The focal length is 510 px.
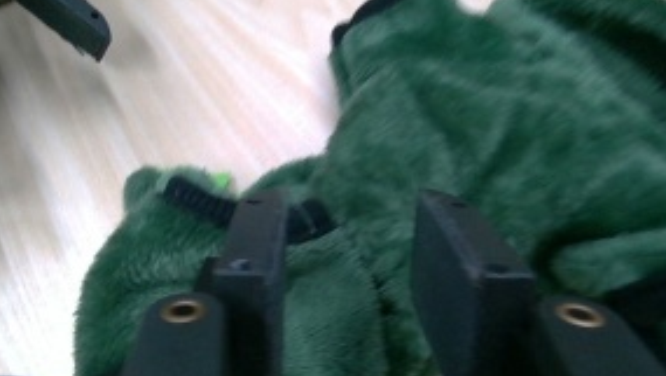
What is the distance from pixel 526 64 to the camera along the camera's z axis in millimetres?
167

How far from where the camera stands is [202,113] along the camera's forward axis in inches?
8.63

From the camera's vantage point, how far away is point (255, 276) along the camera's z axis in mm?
70

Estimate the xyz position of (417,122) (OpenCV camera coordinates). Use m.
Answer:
(0.024, -0.019, 0.146)

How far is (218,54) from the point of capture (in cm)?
23.8

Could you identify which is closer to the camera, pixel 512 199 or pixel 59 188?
pixel 512 199

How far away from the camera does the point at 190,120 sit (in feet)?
0.71

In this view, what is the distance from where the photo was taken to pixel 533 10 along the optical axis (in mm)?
205

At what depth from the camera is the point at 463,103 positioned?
5.85 inches

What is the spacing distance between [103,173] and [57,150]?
29 millimetres

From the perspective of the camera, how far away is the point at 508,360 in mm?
74

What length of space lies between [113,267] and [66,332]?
0.08 meters

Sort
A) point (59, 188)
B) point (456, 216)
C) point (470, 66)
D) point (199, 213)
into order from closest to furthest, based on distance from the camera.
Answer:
point (456, 216) → point (199, 213) → point (470, 66) → point (59, 188)

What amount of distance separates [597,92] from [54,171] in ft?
0.68

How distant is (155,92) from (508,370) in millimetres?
200

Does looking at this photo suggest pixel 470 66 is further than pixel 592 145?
Yes

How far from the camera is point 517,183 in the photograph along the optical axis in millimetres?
135

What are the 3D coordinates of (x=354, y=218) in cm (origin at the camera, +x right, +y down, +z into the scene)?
(0.5, 0.8, 13.9)

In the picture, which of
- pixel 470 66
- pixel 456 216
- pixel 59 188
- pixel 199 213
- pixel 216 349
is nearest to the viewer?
pixel 216 349

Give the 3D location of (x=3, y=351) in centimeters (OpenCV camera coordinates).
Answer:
(-11.5, 5.7, 16.9)

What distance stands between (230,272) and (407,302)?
0.07 m

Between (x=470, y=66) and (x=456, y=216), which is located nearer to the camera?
(x=456, y=216)

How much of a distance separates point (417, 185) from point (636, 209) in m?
0.05
